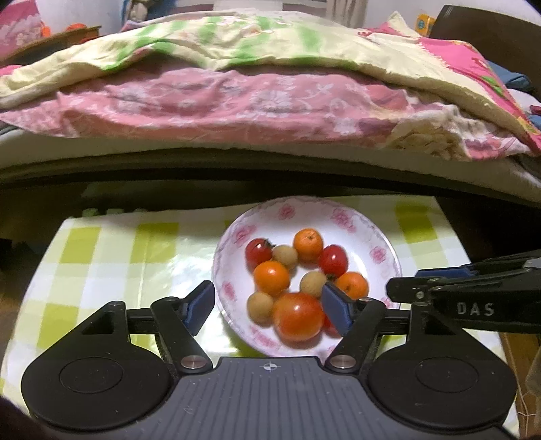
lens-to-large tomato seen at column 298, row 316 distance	8 inches.
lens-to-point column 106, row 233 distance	11 inches.
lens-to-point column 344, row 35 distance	13 inches.
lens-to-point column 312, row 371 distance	2 inches.
